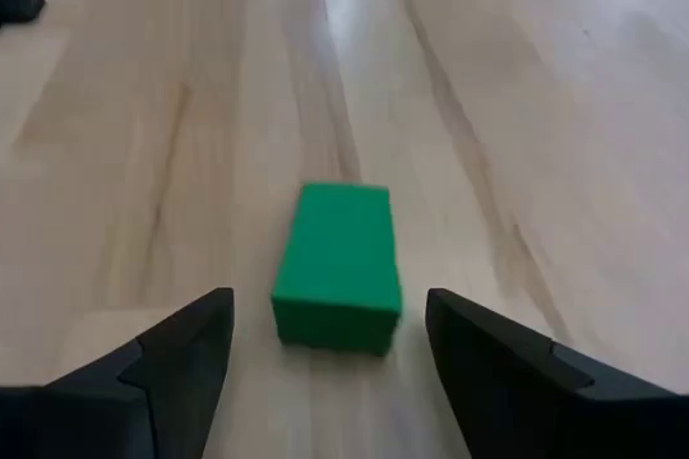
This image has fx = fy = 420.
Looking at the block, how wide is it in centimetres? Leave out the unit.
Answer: 2.9
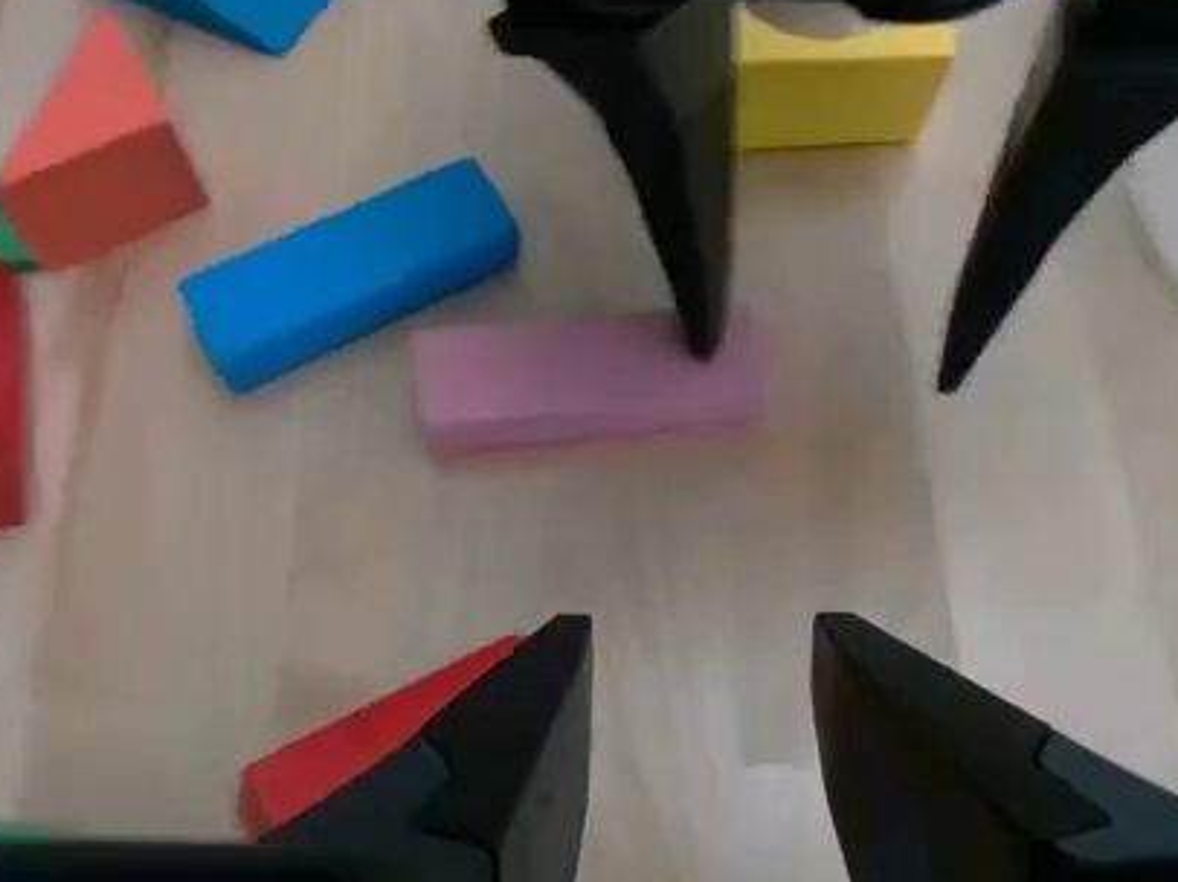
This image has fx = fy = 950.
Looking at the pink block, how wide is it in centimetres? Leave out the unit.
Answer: 2.8
